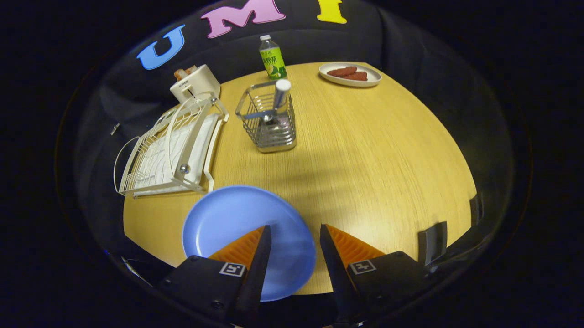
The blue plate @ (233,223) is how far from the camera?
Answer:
Around 18.3 centimeters
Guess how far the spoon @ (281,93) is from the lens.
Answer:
Around 12.2 centimeters
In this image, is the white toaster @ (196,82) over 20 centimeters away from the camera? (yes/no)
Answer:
Yes
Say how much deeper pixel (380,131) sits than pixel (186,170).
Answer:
Around 6.4 centimeters
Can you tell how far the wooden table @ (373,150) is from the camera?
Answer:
Around 21.5 centimeters
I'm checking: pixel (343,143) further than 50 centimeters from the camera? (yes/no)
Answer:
No
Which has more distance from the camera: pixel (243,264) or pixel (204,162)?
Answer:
Pixel (204,162)
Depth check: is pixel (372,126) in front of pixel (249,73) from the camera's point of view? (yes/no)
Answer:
Yes
